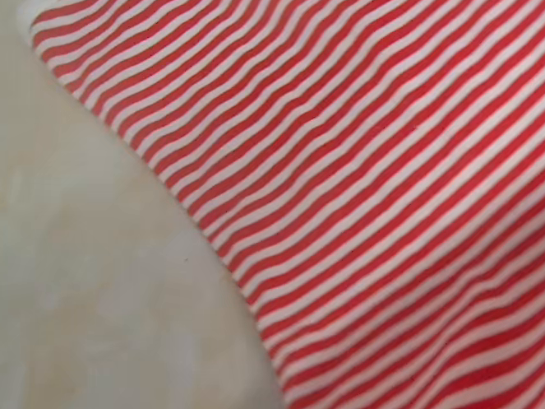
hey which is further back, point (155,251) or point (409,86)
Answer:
Point (155,251), I'd say.
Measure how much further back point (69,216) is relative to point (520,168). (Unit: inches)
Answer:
It's 4.4 in farther away.
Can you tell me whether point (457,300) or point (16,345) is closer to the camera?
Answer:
Point (457,300) is closer.
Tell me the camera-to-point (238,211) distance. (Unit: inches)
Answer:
Maybe 9.9 in.
